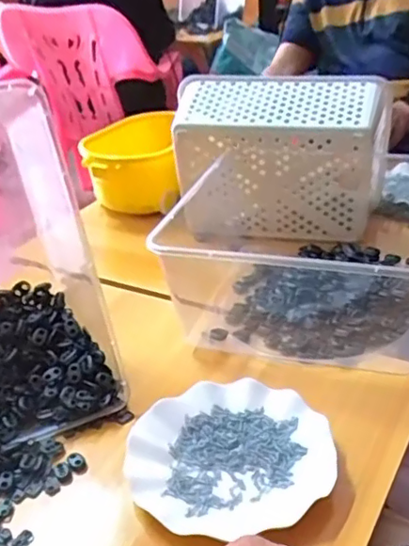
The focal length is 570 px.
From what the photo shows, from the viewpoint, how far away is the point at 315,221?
2.845ft

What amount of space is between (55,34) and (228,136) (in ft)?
4.137

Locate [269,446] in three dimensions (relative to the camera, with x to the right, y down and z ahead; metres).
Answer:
(0.061, 0.161, 0.510)

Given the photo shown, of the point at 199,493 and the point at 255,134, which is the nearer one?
the point at 199,493

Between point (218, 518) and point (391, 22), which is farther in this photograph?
point (391, 22)

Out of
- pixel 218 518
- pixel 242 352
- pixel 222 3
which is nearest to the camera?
pixel 218 518

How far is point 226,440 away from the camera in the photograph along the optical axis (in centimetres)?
52.1

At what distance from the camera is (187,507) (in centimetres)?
45.5

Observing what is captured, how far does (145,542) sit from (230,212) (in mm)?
551

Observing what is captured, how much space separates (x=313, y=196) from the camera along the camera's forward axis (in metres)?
0.846

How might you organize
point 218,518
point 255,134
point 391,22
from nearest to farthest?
point 218,518
point 255,134
point 391,22

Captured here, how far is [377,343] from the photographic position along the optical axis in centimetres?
64.7

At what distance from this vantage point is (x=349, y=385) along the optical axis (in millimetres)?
592

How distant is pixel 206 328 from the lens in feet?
2.280

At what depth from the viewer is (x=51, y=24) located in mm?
1865

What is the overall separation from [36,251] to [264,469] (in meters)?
0.349

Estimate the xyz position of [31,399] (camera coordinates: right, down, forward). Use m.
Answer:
(-0.173, 0.129, 0.574)

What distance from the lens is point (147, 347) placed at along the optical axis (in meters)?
0.791

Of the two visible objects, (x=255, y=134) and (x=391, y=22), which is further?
(x=391, y=22)

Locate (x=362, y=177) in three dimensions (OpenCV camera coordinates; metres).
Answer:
(0.215, -0.122, 0.808)

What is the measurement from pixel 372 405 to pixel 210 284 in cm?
29.1

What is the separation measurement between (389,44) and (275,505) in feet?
4.246

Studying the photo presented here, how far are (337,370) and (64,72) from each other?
162.0 cm
